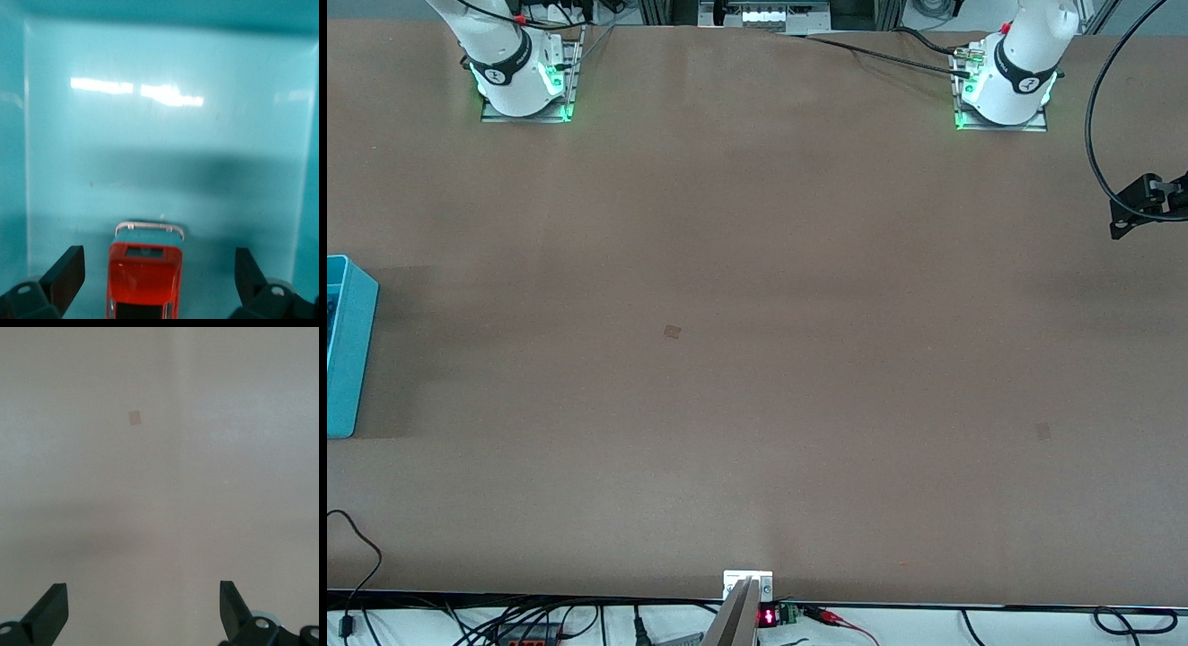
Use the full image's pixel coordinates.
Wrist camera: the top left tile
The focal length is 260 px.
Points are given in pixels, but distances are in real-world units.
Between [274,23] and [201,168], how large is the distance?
114 mm

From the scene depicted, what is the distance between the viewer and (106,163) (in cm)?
19.6

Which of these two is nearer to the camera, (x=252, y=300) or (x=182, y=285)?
(x=252, y=300)

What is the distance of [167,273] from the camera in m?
0.152

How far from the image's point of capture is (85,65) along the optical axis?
0.623ft

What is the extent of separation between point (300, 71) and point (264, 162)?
0.232ft

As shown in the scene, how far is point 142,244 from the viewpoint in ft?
0.558

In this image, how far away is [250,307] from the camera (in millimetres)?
90

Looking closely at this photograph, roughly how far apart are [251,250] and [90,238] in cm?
12.6

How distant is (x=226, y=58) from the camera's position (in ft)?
0.595

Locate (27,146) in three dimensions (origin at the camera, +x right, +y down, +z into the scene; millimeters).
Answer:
(-99, -10, 200)

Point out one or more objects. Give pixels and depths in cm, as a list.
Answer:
- bus (144,274): 15.3 cm

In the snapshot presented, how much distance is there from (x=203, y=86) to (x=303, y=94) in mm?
74

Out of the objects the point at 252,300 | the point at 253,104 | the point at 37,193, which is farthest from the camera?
the point at 37,193

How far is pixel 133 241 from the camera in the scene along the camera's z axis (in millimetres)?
173

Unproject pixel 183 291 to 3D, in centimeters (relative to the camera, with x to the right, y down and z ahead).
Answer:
(1.9, 10.6, 20.2)

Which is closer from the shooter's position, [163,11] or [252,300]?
[252,300]

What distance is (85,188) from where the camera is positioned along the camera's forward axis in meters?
0.200
